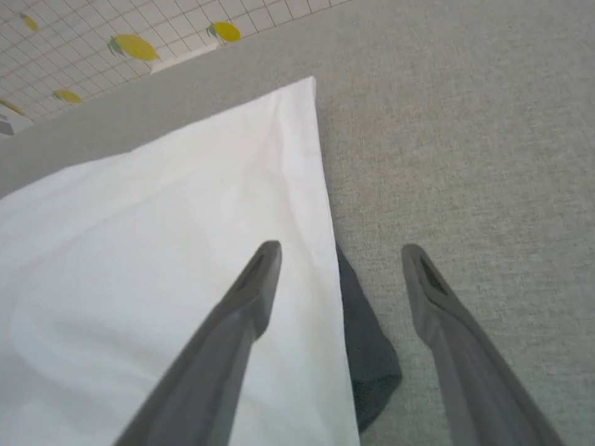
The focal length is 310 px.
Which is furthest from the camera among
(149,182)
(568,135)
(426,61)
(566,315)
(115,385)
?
(149,182)

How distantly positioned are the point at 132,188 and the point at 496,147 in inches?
8.77

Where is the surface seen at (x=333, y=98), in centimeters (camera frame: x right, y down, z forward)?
(2.5, -8.4, 20.5)

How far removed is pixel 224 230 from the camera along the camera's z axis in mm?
173

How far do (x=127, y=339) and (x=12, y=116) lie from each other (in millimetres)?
1378

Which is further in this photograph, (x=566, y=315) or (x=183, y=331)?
(x=183, y=331)

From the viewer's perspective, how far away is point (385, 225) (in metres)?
0.15

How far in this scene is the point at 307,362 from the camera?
12.9 cm

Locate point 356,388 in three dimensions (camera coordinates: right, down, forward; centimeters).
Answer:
(2.3, 6.5, 11.8)

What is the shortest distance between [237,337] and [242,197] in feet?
0.37

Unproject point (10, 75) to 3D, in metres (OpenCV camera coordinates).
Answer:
(-0.859, -0.443, 0.960)

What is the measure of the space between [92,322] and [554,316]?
0.22 metres

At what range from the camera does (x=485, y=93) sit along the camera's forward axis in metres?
0.16

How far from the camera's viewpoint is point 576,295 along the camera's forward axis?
0.10m

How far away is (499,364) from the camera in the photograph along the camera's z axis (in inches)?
2.32

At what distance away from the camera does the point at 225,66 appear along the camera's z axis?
11.37 inches

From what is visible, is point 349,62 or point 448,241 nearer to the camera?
point 448,241

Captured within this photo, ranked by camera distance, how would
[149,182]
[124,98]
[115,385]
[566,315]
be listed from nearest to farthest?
[566,315]
[115,385]
[149,182]
[124,98]

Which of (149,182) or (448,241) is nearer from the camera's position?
(448,241)

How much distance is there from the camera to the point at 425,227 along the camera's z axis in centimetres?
13.8

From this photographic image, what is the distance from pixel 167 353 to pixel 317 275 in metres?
0.08

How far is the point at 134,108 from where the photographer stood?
31.9cm

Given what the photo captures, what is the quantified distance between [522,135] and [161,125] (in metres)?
0.27
